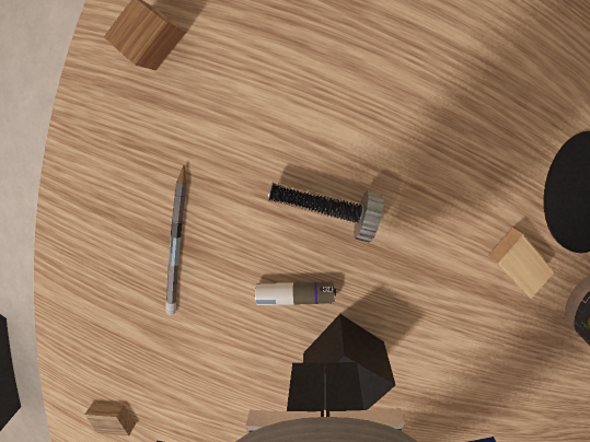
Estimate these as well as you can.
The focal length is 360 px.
lens-to-battery at [295, 293] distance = 22 cm
distance camera to the point at [398, 304] = 23 cm
dist the coaster at [587, 192] to the bolt at [344, 210] = 18 cm
distance from camera to the bolt at [344, 210] = 20 cm
range to the block at [354, 348] = 21 cm
the coaster at [587, 192] observed depth = 20 cm
